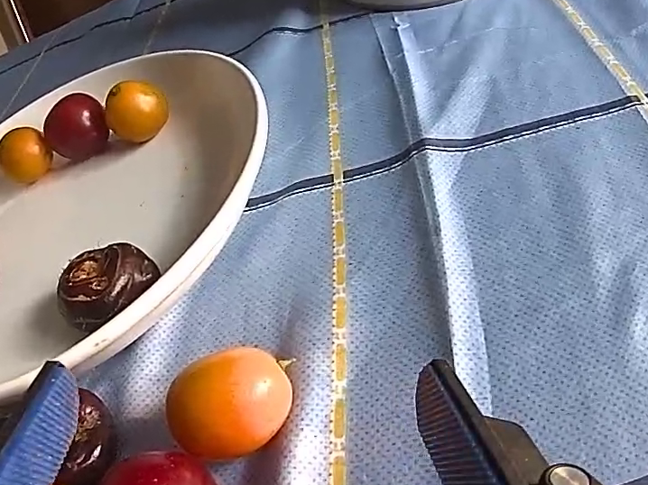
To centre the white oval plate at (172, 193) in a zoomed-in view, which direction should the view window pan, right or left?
left

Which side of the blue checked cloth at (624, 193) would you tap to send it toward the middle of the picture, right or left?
right

